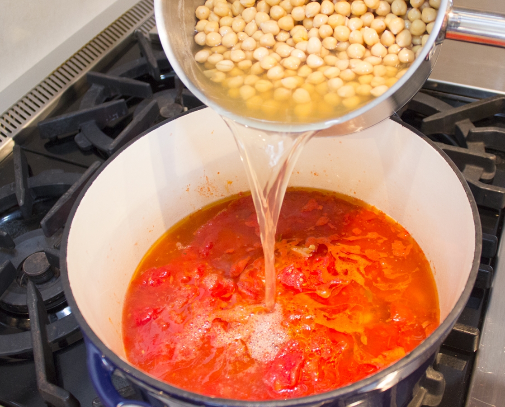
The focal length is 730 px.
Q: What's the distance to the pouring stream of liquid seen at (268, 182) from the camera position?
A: Somewhere near 21.8 inches.
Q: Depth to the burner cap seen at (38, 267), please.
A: Estimated at 22.3 inches.
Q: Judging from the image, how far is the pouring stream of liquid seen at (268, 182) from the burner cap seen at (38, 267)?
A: It comes to 7.5 inches.
